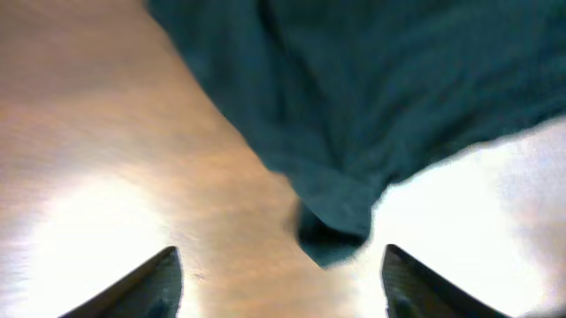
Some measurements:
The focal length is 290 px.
Break down the path from the hand to the navy garment at 358,87 into its three gripper-frame parts. Give it in centimetres.
4.9cm right, 3.3cm up and 11.7cm forward.
